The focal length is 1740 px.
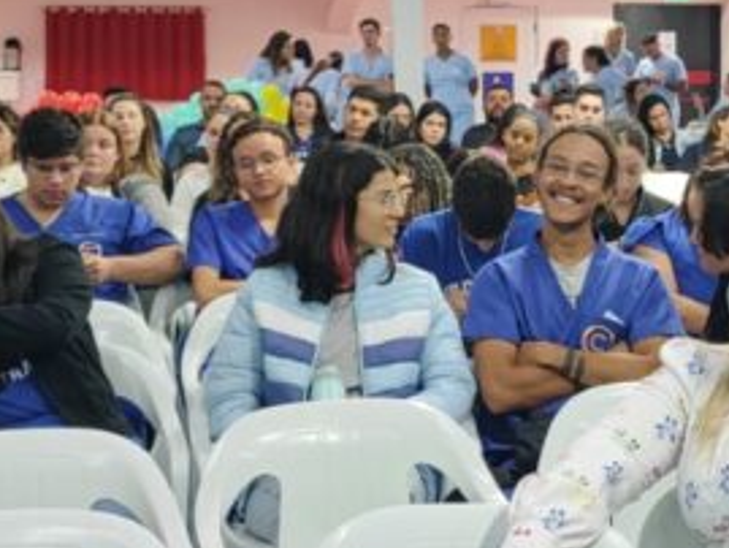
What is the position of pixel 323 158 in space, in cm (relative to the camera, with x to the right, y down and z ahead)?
(-8, -25, 382)

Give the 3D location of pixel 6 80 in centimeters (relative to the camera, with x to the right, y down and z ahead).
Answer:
(-421, -233, 2140)

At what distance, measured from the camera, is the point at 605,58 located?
564 inches

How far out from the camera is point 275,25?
71.0 feet

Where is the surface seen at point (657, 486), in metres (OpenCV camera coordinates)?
(0.47, 0.34, 2.75)

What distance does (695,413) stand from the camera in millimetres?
2375

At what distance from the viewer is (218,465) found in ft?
10.2

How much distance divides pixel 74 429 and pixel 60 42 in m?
18.8

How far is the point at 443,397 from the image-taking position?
3682mm

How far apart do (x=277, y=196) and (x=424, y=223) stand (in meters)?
0.45

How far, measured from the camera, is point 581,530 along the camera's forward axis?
2.25 meters

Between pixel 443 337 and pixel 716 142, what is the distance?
4051mm

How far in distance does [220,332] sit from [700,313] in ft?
4.07

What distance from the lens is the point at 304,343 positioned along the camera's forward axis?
150 inches

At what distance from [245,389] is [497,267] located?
23.7 inches

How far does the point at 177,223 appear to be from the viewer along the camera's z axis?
6916mm

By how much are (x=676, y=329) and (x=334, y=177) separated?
0.83m

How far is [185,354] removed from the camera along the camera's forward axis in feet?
14.6
